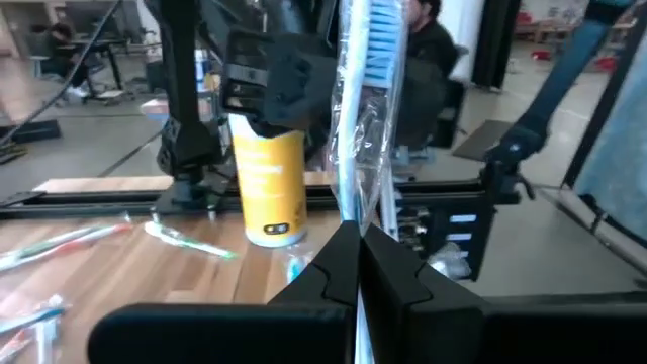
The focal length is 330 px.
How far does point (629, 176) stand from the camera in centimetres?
181.3

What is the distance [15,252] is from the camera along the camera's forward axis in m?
0.543

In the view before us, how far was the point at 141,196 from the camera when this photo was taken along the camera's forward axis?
682 millimetres

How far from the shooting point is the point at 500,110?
3.826 meters

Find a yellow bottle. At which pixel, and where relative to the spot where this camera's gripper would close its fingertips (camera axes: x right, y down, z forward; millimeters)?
(268, 182), offset (-96, -22, 384)

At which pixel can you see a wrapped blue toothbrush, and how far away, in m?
(364, 112), 0.109 m

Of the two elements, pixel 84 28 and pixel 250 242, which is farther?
pixel 84 28

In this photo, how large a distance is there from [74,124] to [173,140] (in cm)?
480.8

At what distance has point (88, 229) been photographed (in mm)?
602

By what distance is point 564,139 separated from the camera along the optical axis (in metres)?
3.178

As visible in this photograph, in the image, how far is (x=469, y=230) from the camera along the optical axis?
0.673m

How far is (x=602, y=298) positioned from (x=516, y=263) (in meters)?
0.373

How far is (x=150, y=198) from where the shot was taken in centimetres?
68.0

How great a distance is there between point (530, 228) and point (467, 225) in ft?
5.681

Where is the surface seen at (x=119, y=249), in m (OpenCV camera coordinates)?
(-0.351, 0.111, 0.553)

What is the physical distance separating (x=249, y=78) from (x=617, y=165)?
7.915ft

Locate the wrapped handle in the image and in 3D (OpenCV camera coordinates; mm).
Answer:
(354, 206), at (10, 8, 111)

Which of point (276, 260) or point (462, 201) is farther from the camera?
point (462, 201)

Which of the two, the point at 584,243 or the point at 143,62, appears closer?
the point at 584,243

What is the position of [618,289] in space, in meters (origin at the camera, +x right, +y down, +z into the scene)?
(1.420, 0.511, 1.569)
